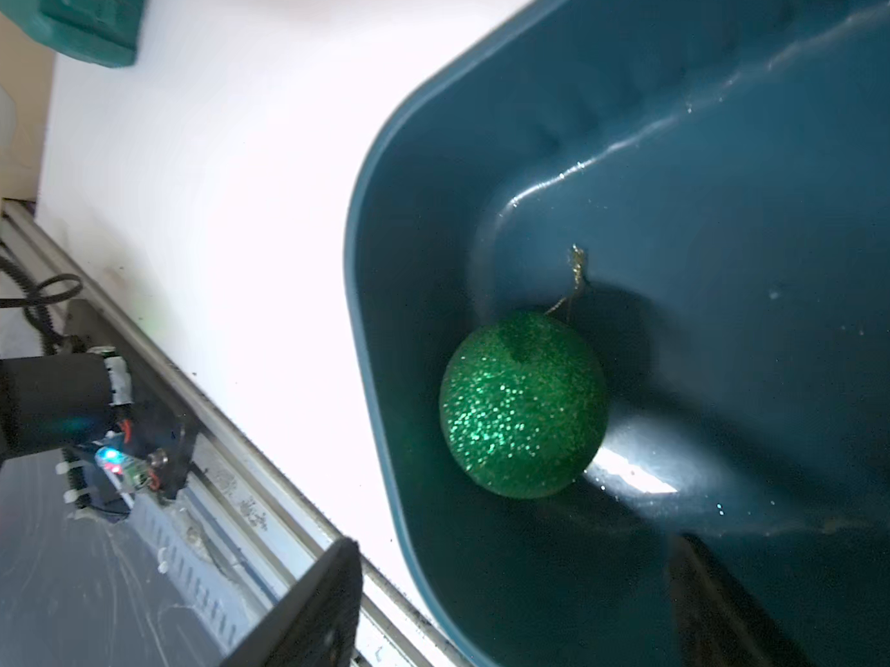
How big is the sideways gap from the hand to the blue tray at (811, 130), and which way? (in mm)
Right 96 mm
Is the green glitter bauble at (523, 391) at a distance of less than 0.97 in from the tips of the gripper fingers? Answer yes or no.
No
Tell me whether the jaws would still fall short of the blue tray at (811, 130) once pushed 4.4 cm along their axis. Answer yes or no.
Yes
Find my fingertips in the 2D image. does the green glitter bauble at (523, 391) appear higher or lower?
Higher
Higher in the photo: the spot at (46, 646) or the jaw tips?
The jaw tips
